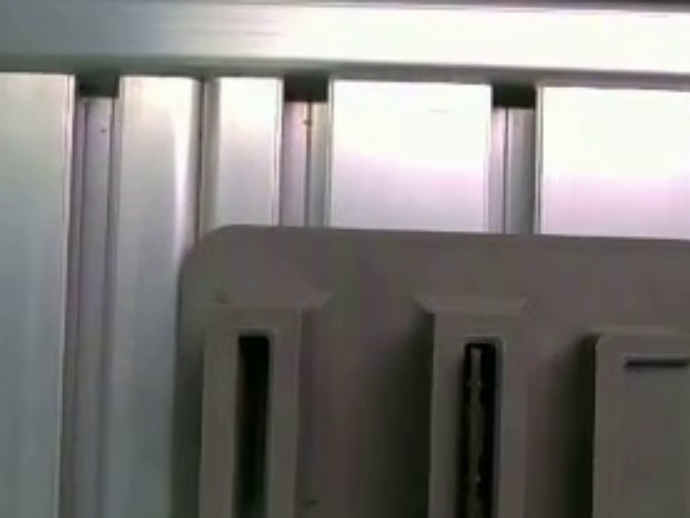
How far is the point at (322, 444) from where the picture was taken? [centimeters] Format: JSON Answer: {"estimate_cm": 18}
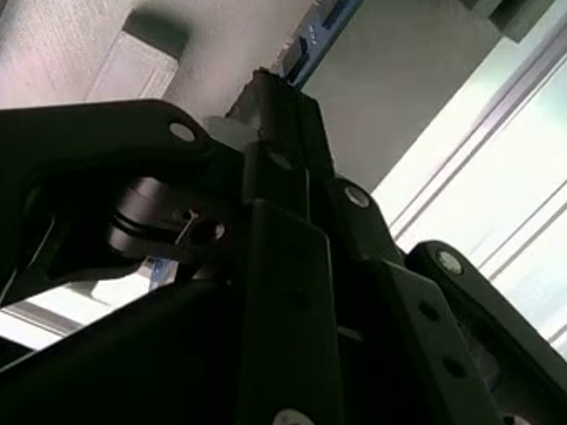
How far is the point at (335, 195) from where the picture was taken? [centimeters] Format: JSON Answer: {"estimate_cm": 13}
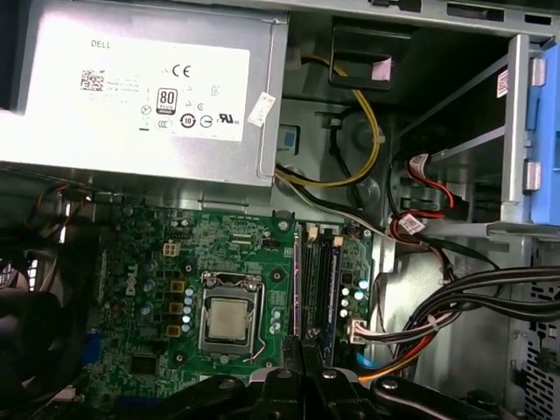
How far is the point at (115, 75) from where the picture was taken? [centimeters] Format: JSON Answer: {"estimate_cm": 15}
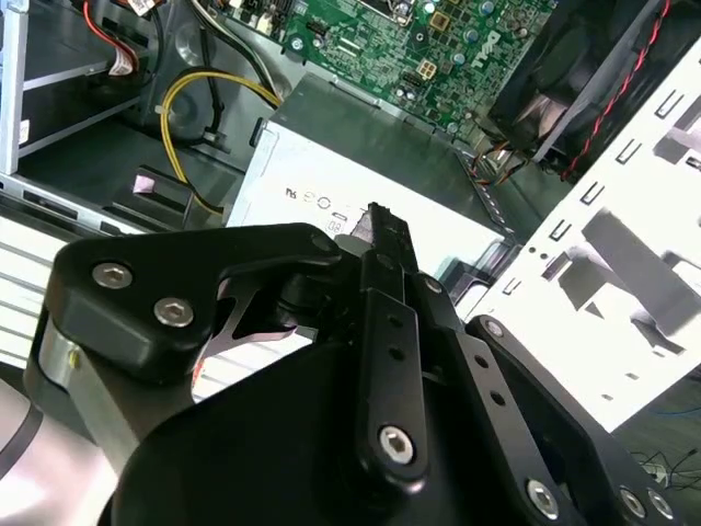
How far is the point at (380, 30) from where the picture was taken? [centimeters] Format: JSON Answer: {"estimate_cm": 30}
